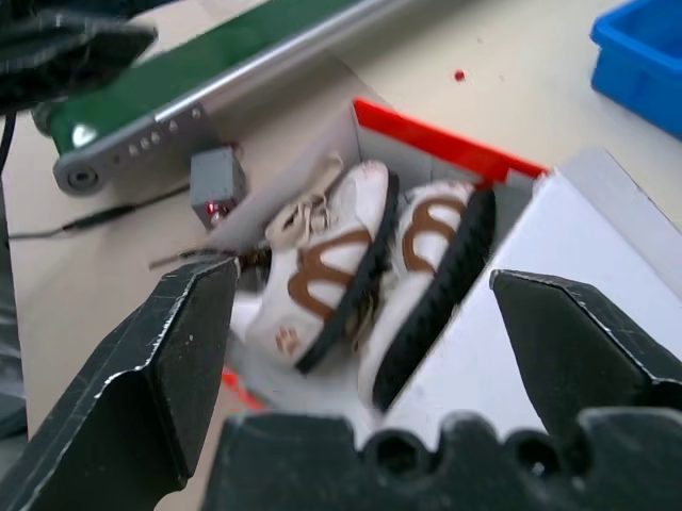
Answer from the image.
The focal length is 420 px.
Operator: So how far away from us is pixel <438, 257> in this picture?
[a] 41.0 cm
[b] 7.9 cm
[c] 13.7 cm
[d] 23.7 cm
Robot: d
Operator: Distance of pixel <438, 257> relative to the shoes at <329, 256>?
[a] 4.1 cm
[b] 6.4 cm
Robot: b
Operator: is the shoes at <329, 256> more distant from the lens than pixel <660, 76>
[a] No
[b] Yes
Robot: a
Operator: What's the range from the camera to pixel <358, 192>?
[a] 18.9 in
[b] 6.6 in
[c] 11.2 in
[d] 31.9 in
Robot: c
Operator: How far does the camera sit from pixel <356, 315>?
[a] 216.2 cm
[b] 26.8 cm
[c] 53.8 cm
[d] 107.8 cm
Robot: b
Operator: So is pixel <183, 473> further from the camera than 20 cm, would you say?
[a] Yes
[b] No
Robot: b
